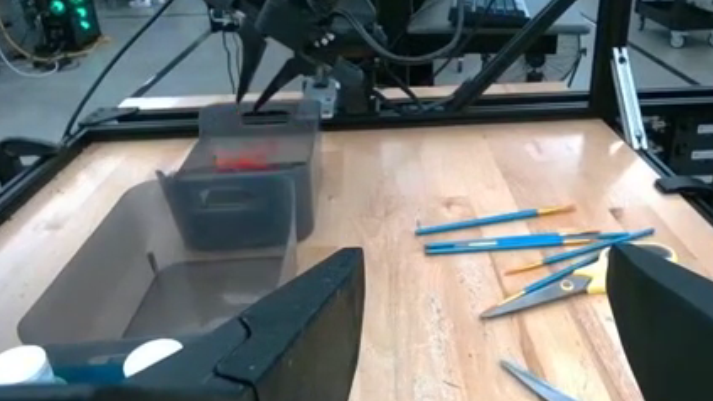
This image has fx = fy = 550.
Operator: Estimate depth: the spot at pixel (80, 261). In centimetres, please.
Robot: The spot at pixel (80, 261) sits about 40.2 cm away.
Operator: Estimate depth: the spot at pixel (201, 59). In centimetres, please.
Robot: The spot at pixel (201, 59) sits about 386.7 cm away.
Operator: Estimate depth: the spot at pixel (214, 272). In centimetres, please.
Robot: The spot at pixel (214, 272) sits about 51.0 cm away.
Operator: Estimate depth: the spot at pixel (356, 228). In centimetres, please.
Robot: The spot at pixel (356, 228) sits about 55.4 cm away.
